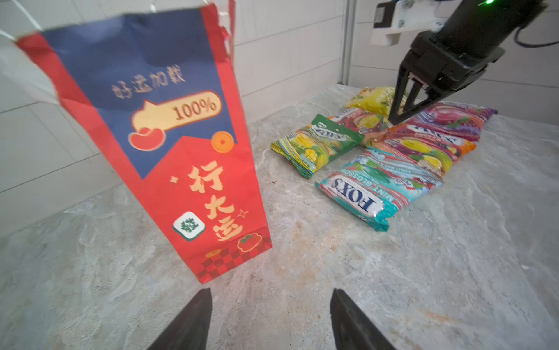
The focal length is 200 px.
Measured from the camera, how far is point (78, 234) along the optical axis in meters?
0.38

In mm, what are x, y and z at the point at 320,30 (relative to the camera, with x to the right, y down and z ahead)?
(164, -478, 645)

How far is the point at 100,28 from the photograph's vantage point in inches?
4.27

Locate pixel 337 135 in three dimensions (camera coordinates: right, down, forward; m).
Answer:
(0.155, -0.107, 0.457)

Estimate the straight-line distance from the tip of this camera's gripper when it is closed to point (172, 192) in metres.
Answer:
0.14

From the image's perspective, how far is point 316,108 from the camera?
626 millimetres

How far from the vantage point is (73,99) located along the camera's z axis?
122 mm

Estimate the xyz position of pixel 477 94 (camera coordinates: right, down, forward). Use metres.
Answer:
(0.582, -0.238, 0.549)

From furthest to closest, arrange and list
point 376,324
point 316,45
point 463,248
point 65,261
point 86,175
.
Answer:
point 316,45 > point 86,175 > point 65,261 > point 463,248 > point 376,324

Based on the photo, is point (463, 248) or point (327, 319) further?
point (463, 248)

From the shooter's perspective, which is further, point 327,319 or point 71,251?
point 71,251

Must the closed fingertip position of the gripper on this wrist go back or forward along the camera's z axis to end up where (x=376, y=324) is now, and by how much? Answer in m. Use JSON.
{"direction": "back", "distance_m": 0.031}

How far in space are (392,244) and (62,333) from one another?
0.45 metres

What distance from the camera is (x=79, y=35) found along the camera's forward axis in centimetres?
10.7

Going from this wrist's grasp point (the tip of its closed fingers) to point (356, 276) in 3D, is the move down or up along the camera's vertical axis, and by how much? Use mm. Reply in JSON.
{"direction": "down", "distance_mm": 57}

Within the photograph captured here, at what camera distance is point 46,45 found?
0.10m

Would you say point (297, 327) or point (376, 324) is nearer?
point (376, 324)

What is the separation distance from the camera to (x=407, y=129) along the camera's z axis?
42.5cm

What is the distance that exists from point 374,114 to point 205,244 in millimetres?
482

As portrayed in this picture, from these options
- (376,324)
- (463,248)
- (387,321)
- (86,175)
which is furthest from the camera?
(86,175)

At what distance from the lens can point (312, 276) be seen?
25.4 centimetres

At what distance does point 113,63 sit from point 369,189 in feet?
1.06

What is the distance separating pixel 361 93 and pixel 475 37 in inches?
14.59

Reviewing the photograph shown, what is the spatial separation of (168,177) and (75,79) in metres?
0.08

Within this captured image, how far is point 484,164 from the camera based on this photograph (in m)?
0.35

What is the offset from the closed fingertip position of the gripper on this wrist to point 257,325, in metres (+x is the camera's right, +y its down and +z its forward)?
(-0.014, 0.099, 0.130)

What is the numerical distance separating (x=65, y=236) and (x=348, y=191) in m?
0.54
